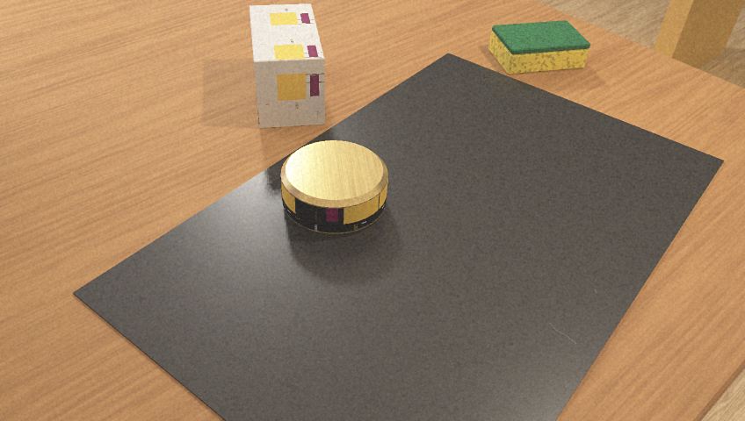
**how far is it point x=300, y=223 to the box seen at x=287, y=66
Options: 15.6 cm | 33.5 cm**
15.6 cm

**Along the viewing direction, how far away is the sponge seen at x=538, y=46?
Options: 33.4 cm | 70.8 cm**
70.8 cm

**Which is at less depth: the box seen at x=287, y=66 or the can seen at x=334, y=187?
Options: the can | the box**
the can

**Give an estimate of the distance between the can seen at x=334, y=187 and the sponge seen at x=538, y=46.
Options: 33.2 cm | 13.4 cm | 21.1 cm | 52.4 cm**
33.2 cm

